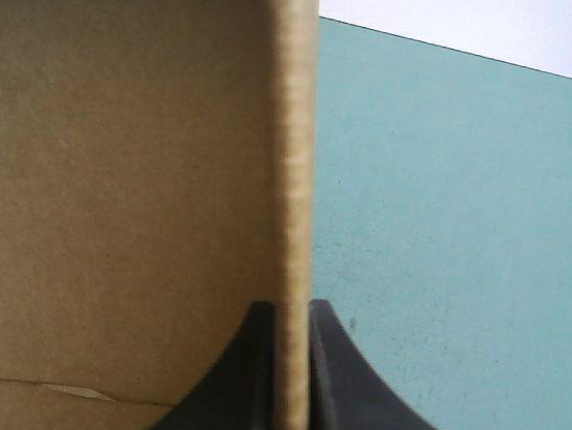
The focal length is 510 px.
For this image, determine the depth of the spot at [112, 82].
approx. 0.168 metres
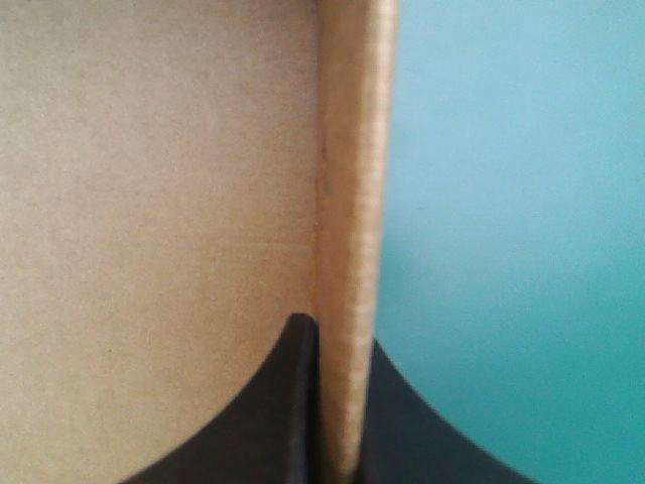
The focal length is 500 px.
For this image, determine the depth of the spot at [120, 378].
approx. 0.175 metres
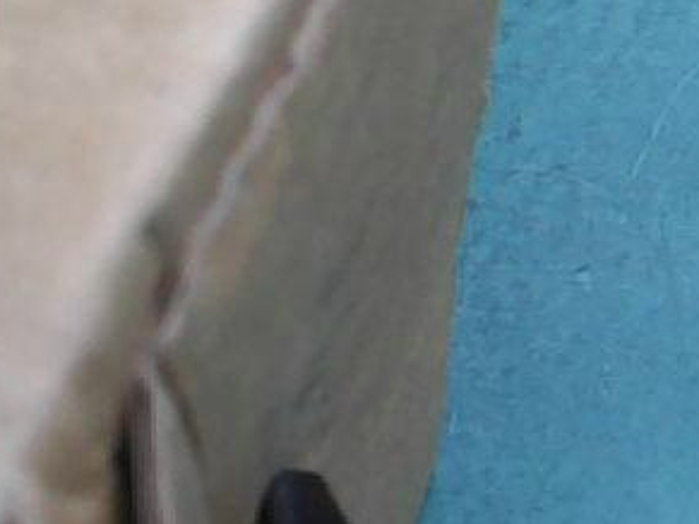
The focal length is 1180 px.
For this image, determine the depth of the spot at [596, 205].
approx. 0.270 metres
